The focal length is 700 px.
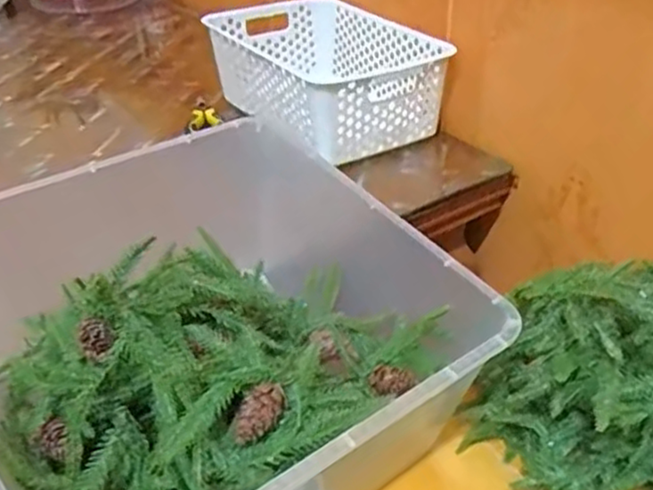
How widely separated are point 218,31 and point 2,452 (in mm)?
705

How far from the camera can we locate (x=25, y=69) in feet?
4.114

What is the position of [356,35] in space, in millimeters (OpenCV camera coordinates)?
(47, -318, 1074)

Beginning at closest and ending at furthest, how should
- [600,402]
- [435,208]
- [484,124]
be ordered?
[600,402], [435,208], [484,124]

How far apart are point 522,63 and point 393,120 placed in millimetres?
166

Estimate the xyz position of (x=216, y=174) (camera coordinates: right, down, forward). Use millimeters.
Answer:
(-92, -60, 606)

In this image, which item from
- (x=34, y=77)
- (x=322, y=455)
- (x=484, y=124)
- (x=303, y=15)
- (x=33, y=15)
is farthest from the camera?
(x=33, y=15)

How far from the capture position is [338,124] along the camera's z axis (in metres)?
0.826

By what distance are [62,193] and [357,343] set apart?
24.1 centimetres

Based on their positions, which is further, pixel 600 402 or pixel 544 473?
pixel 544 473

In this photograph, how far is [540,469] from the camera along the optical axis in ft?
1.518

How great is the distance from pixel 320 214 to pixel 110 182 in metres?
0.216

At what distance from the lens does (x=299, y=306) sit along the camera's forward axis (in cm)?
55.4

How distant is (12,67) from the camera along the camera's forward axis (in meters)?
1.306

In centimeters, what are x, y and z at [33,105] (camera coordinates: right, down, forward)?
(-44.3, -21.2, 111.6)

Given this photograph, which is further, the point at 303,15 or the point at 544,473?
the point at 303,15

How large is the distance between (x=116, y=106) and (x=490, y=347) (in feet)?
2.641

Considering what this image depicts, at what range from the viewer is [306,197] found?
0.674m

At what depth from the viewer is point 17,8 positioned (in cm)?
162.2

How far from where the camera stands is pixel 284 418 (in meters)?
0.407

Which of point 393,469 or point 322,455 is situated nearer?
point 322,455

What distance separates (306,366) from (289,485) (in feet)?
0.307

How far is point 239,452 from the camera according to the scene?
403 mm
